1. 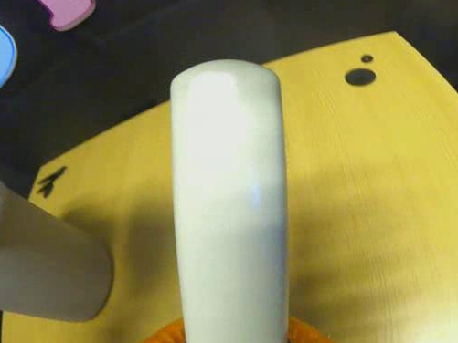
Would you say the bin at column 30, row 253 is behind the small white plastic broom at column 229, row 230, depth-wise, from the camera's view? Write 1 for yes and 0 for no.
1
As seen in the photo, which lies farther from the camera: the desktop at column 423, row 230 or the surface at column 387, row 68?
surface at column 387, row 68
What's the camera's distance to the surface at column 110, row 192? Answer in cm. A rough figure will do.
56
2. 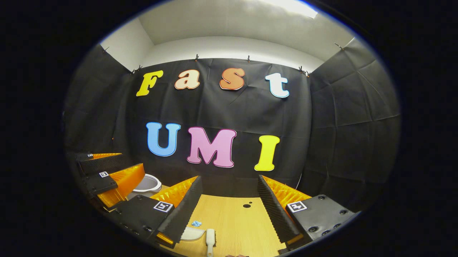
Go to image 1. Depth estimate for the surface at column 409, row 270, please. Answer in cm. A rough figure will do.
25
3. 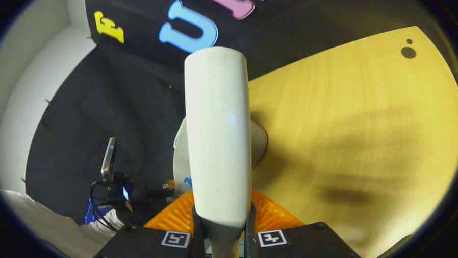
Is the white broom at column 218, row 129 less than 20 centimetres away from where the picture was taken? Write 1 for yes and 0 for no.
1
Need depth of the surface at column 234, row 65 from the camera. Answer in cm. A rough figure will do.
9
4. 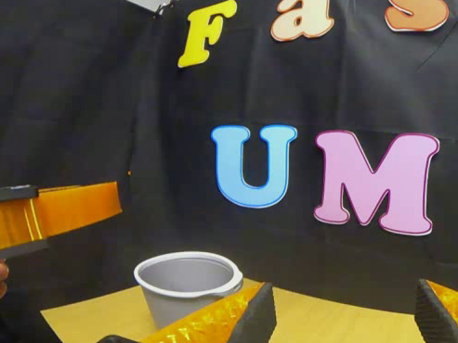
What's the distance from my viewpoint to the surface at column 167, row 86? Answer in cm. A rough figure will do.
95
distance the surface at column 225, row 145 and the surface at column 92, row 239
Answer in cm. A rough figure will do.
59
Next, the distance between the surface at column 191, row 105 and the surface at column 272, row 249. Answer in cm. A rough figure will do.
56
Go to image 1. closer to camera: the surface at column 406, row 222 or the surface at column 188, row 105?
surface at column 188, row 105
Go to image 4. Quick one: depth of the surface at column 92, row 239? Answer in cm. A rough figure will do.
94
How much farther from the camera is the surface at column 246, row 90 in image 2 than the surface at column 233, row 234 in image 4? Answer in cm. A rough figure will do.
15
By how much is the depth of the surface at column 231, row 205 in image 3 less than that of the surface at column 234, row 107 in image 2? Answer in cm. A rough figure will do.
93
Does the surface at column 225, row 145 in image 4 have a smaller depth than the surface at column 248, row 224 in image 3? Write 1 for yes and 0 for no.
0
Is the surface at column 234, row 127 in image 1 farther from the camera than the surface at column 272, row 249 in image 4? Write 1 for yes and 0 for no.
0
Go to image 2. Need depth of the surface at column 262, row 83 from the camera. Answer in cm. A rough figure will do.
107
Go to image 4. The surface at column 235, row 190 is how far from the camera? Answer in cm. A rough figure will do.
88
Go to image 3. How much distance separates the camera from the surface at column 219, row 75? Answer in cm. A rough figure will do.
9
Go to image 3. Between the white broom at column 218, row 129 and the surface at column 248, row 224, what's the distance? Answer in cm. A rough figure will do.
7
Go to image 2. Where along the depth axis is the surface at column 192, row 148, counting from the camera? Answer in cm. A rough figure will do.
96
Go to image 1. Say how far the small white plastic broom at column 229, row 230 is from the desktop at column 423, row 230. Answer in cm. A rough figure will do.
29
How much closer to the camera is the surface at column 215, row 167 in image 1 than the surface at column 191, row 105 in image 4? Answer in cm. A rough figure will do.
86
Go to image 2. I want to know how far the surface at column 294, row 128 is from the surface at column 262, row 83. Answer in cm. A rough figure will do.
62
